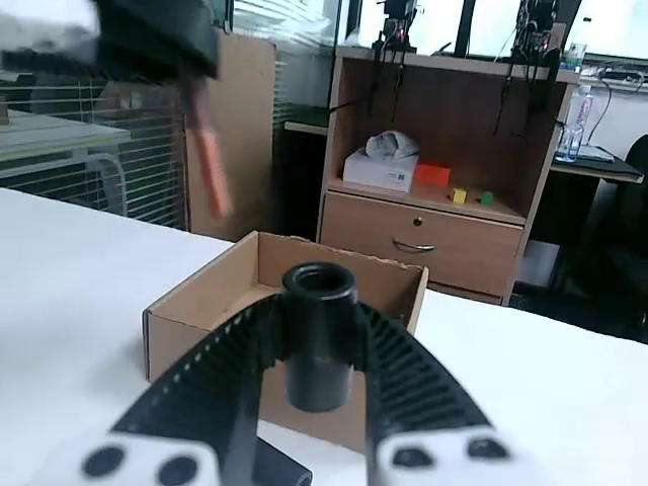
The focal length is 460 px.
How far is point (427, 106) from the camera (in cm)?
136.5
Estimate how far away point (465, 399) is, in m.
0.09
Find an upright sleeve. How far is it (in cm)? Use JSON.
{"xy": [318, 348], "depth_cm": 11.6}
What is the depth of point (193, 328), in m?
0.26
